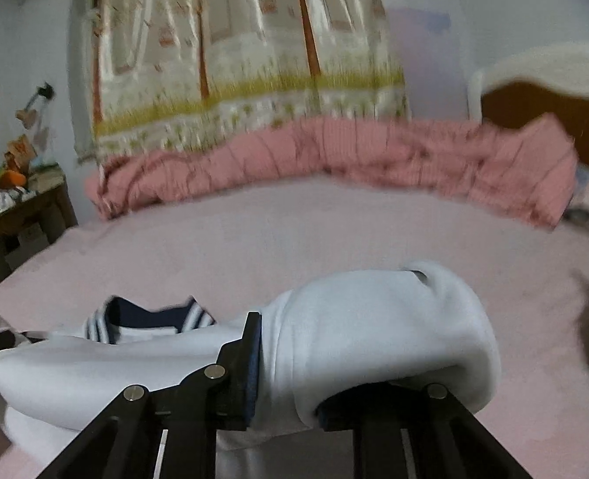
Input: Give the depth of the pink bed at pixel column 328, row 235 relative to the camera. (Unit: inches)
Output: 17.8 inches, roughly.
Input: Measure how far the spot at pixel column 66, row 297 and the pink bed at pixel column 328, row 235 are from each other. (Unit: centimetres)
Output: 50.0 centimetres
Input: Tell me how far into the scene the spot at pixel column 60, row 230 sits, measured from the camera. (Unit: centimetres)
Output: The depth is 116.8 centimetres.
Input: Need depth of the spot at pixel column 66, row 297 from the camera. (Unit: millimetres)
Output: Close to 354 millimetres.
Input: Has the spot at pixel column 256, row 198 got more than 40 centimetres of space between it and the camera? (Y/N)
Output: Y
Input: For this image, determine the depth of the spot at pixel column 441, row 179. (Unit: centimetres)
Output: 58.5 centimetres from the camera.
